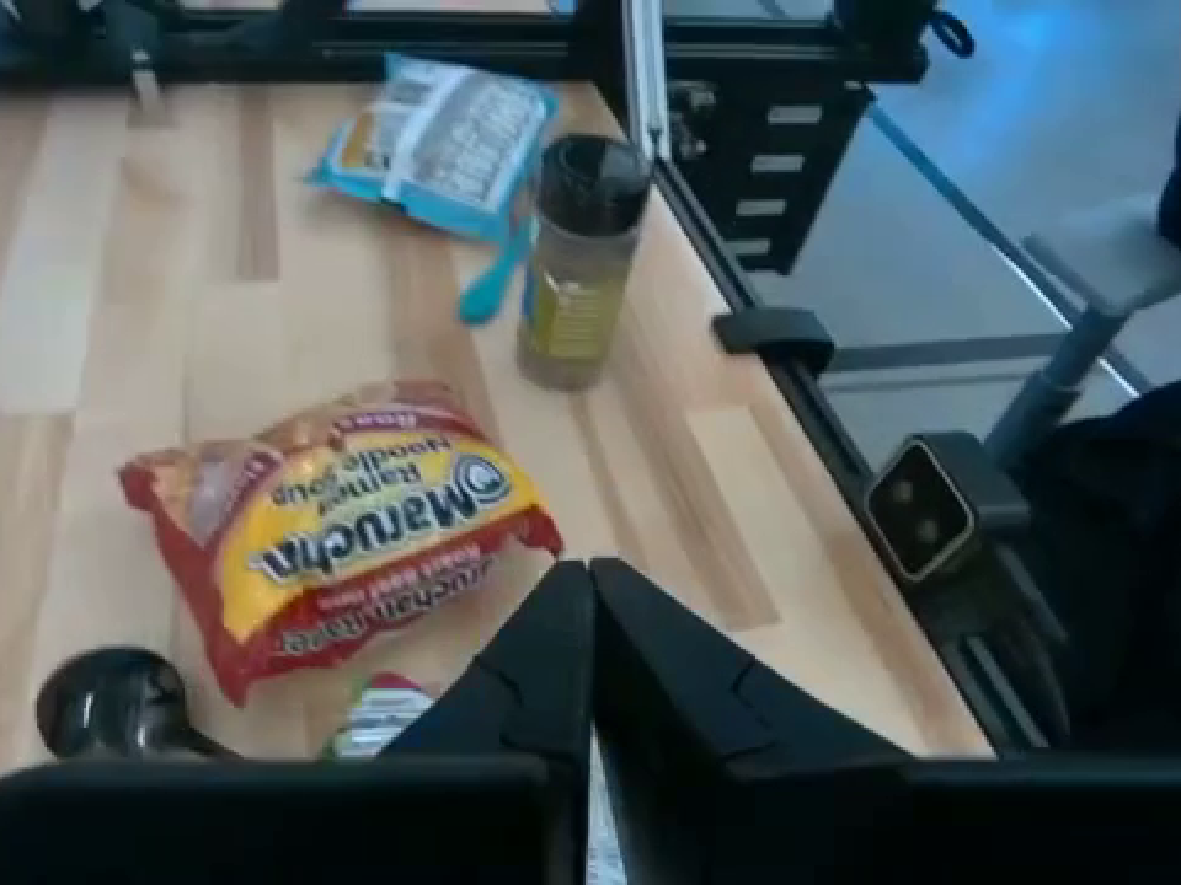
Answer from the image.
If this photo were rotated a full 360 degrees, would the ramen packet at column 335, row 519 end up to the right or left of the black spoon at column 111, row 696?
right

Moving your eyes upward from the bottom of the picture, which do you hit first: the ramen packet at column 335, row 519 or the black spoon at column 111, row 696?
the black spoon

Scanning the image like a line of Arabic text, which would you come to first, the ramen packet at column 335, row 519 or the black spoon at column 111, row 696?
the ramen packet

